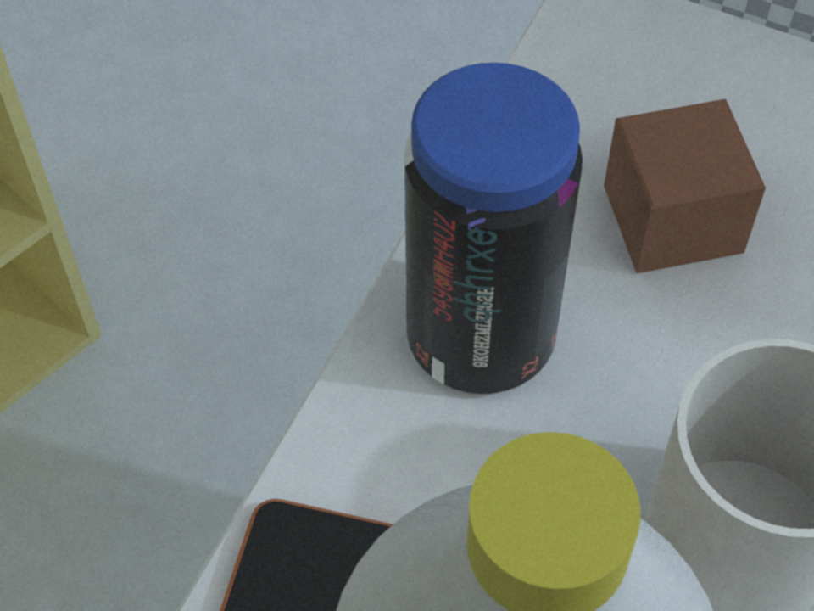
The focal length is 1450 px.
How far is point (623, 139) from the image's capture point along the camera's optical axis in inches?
24.99

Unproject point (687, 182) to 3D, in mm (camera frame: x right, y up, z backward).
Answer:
(120, 53, -620)

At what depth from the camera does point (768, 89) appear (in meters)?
0.715

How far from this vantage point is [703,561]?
526 mm

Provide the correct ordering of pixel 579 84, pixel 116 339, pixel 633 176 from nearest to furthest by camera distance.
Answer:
1. pixel 633 176
2. pixel 579 84
3. pixel 116 339

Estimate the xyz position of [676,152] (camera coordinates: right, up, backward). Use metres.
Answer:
(0.117, 0.067, -0.629)

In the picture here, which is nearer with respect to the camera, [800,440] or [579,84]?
[800,440]

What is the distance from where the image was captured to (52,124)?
1.845 metres

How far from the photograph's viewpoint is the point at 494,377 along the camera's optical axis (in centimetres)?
60.4

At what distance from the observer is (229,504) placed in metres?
1.555

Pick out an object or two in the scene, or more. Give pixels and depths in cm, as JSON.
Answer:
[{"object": "jar", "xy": [488, 224], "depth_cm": 51.6}]

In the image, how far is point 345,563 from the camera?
0.572m

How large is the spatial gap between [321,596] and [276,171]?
1.274 metres

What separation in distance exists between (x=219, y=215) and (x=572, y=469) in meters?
1.536

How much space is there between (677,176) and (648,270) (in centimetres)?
5.2

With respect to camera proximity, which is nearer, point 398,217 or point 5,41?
point 398,217

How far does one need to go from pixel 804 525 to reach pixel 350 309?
44.56 inches

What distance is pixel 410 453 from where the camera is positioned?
0.607 metres
